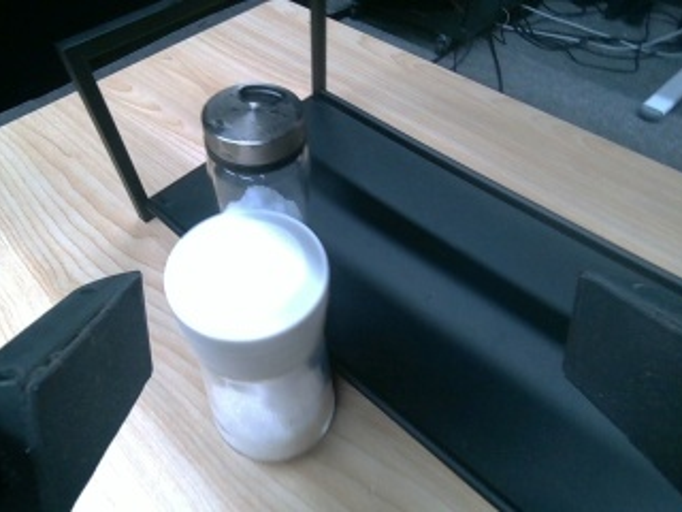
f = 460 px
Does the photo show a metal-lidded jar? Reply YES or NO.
YES
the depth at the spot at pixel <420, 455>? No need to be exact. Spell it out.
Ten inches
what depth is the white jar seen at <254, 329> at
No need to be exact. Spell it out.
Six inches
